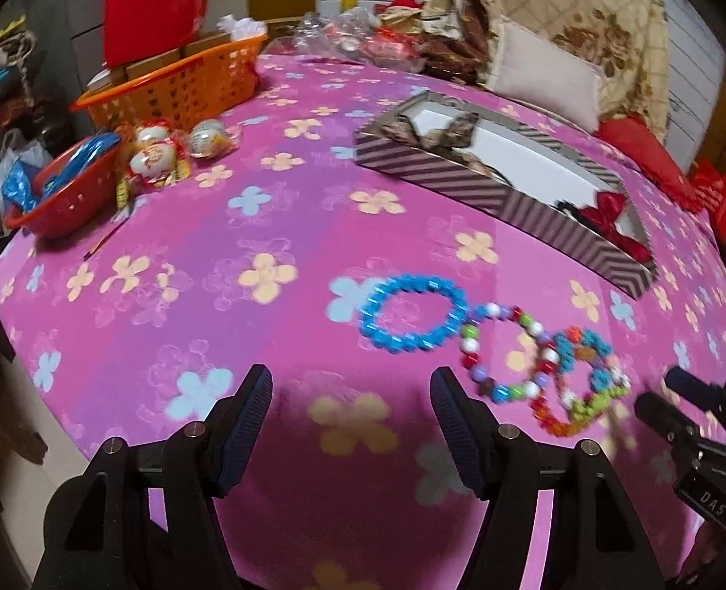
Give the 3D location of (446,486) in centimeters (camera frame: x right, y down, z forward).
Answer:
(4.3, 9.5, 12.5)

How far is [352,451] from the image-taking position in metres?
0.134

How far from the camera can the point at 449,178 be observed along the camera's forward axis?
0.244 meters

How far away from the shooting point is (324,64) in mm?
598

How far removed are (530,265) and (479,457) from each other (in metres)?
0.197

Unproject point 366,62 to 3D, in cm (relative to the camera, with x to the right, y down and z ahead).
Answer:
(1.7, -64.9, 65.6)

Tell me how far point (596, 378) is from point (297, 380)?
0.652 ft

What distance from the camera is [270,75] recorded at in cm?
48.0

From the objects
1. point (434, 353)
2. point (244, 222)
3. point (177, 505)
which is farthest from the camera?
point (244, 222)

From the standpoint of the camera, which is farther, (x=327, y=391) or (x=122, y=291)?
(x=122, y=291)

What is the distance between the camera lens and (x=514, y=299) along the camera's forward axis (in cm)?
19.7

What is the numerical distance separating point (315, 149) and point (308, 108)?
154mm

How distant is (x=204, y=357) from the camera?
156 millimetres

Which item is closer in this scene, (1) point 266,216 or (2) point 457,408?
(2) point 457,408

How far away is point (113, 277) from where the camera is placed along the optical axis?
0.601ft

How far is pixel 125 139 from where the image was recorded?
0.206 m

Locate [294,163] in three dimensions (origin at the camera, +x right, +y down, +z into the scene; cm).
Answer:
(-6.8, -13.4, 28.2)

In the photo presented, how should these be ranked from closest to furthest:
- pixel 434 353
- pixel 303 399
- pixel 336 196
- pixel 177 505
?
1. pixel 177 505
2. pixel 303 399
3. pixel 434 353
4. pixel 336 196

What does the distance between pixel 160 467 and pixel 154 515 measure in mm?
94

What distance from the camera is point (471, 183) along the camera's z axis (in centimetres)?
23.6

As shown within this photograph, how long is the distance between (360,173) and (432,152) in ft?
0.247

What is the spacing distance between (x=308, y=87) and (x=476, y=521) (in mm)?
624

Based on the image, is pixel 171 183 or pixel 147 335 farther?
pixel 171 183
